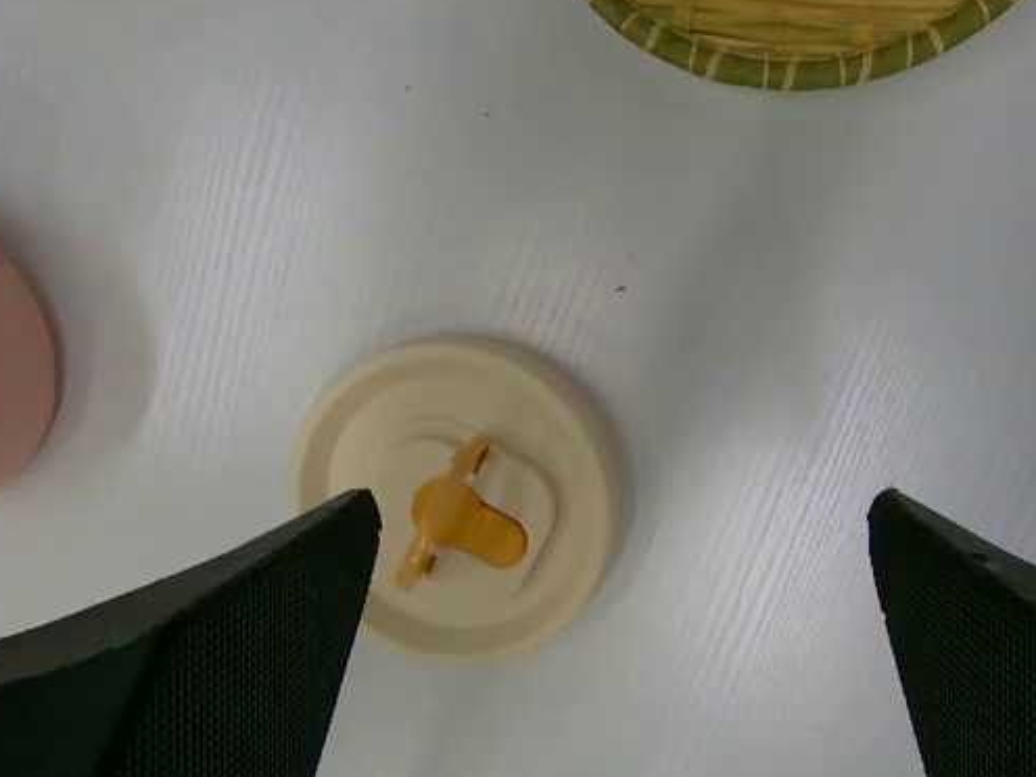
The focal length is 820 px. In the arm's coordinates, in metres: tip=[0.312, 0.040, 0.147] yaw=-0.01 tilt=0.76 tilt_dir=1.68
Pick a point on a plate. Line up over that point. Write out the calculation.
Plate: at (807, 1)
Where the gripper would land: (665, 405)
Offset right in the image: about 0.042 m
Offset up in the image: about 0.125 m
Image right, in the arm's axes = (cos(yaw), sin(yaw)) = (cos(-0.01), sin(-0.01)) = (1.000, -0.010)
Image up, in the arm's axes = (-sin(yaw), cos(yaw)) = (0.010, 1.000)
Move = offset right * image right + offset up * image up = 0.042 * (1.000, -0.010) + 0.125 * (0.010, 1.000) = (0.043, 0.125) m
Target = tip + move = (0.312, 0.040) + (0.043, 0.125) = (0.355, 0.165) m
Length of the move = sqrt(0.043^2 + 0.125^2) = 0.132 m
Lined up before moving (within 0.02 m)? 0.132 >= 0.02, so no
